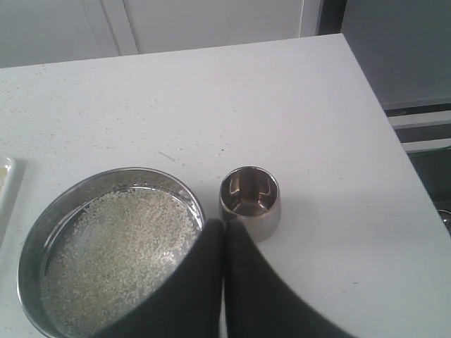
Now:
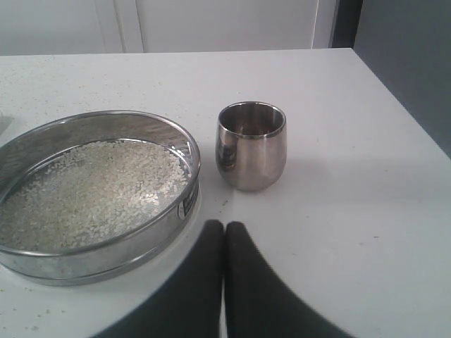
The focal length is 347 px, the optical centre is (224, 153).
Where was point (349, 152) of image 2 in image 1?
[338, 188]
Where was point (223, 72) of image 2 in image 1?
[216, 81]
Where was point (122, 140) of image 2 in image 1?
[134, 189]
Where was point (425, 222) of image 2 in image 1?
[399, 269]
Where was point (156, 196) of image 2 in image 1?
[172, 254]
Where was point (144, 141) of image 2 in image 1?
[153, 189]
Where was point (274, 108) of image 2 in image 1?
[270, 177]
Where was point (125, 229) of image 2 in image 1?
[152, 292]
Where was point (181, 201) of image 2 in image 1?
hidden
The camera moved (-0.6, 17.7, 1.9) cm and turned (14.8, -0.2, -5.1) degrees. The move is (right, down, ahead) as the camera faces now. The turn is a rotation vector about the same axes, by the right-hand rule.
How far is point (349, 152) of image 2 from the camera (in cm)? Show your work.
In image 1: (338, 188)
Lens distortion: small
Without the rotation = (338, 188) rotated by (-14.8, 0.2, 5.1) degrees = (339, 294)
Parallax in y = 294 - 152 = 142 px
Pixels from centre = 294 - 153 = 141 px
Depth = (focal length * move down - pixels from centre * move ahead) / parallax = (347 * 17.7 - 141 * 1.9) / 142 = (6141.9 - 267.9) / 142 = 5874 / 142 = 41.4 cm
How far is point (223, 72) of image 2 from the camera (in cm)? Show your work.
In image 1: (216, 81)
Lens distortion: small
Without the rotation = (216, 81) rotated by (-14.8, 0.2, 5.1) degrees = (220, 171)
Parallax in y = 171 - 72 = 99 px
Pixels from centre = 171 - 153 = 18 px
Depth = (focal length * move down - pixels from centre * move ahead) / parallax = (347 * 17.7 - 18 * 1.9) / 99 = (6141.9 - 34.2) / 99 = 6107.7 / 99 = 61.7 cm
